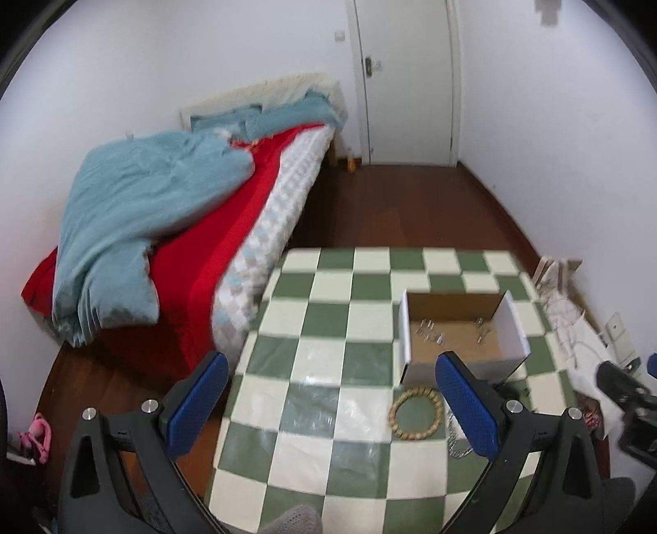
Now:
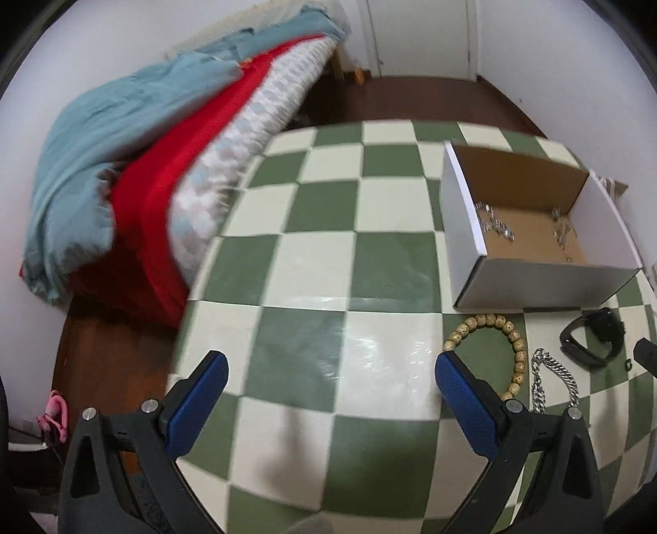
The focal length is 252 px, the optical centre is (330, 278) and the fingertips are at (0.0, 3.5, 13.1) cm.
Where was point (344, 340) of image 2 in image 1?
[337, 402]
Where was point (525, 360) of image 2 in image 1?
[442, 412]
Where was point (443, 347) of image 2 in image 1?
[391, 407]
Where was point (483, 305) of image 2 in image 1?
[417, 382]
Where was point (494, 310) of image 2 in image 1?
[424, 385]
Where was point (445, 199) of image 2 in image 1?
[400, 321]
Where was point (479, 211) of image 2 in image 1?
[422, 327]
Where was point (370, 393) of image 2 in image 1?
[352, 430]
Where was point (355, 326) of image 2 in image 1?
[344, 394]
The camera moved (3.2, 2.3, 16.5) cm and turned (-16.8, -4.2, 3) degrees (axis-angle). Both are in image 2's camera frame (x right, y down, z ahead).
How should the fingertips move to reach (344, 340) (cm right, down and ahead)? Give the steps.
Match in image 1: (337, 402)
Lens distortion: too large to triangulate
Estimated depth ≈ 18.8 cm
Right of the camera = (x − centre x) × depth / focal length = (344 − 330) × 18.8 / 252 = 1.0 cm
Down from the camera = (y − centre y) × depth / focal length = (340 − 278) × 18.8 / 252 = 4.6 cm
From the fingertips = (right, down, depth) − fingertips = (1.0, 4.6, 18.8) − (0.0, 3.5, 13.1) = (1.0, 1.1, 5.7) cm
Would closing now pinch that exact spot? no
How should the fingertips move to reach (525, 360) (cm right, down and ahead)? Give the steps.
Match in image 1: (442, 412)
Lens distortion: too large to triangulate
Estimated depth ≈ 14.4 cm
Right of the camera ≈ 15.1 cm
Down from the camera ≈ 6.4 cm
From the fingertips = (right, down, depth) − fingertips = (15.1, 6.4, 14.4) − (0.0, 3.5, 13.1) = (15.1, 2.9, 1.3) cm
Would closing now pinch that exact spot? no
